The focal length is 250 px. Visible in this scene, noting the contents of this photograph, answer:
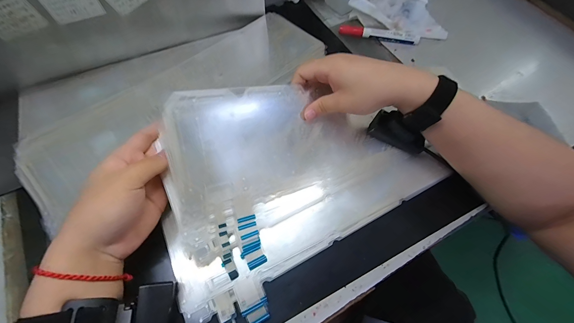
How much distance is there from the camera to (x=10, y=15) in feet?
1.007

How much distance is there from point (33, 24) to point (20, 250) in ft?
0.925

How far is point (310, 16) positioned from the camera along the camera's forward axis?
48.6cm

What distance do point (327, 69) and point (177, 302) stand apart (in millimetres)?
295

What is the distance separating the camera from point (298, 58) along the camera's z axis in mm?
407

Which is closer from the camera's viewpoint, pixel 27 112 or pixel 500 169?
pixel 500 169

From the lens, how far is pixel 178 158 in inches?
10.33

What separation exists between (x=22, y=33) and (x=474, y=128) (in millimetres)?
559

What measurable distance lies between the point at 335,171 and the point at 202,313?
0.707 feet

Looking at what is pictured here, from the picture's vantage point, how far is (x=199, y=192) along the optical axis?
0.270 meters

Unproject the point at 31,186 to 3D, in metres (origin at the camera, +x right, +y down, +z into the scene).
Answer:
(-0.310, 0.030, 0.303)

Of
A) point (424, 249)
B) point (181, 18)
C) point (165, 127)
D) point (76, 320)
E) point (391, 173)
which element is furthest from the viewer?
point (181, 18)

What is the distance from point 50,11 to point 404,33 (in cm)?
52.6

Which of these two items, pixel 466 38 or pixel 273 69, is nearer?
pixel 273 69

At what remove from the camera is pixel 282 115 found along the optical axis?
0.313 m

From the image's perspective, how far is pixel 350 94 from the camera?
0.286m

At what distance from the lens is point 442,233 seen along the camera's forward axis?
30.2 cm

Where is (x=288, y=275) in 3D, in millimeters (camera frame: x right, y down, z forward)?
(2, 124, 272)

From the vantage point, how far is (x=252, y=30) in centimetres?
43.8

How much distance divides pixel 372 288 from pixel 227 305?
15.5 centimetres

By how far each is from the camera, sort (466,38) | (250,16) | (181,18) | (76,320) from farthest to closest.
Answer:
(466,38) → (250,16) → (181,18) → (76,320)

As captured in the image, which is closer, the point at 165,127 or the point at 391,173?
the point at 165,127

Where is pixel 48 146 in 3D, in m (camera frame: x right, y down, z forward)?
(-0.305, -0.020, 0.319)
